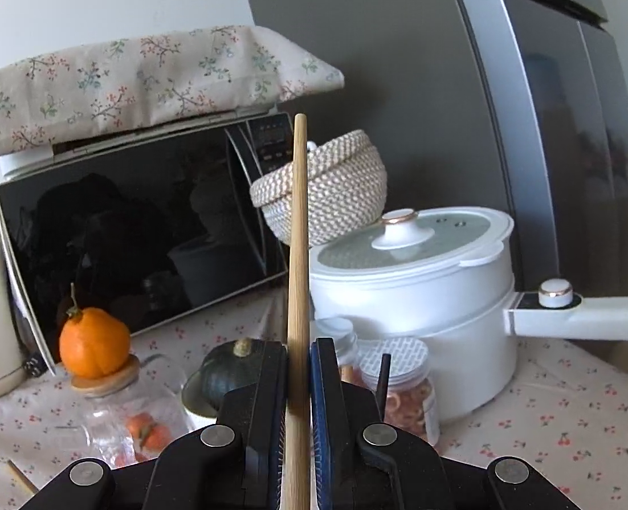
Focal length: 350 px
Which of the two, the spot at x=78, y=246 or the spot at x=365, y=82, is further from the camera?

the spot at x=365, y=82

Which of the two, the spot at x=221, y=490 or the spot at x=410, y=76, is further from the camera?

the spot at x=410, y=76

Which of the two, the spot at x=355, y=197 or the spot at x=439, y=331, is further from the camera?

the spot at x=355, y=197

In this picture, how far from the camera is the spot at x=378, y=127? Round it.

approx. 29 inches

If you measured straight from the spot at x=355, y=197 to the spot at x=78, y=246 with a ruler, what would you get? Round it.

approx. 14 inches

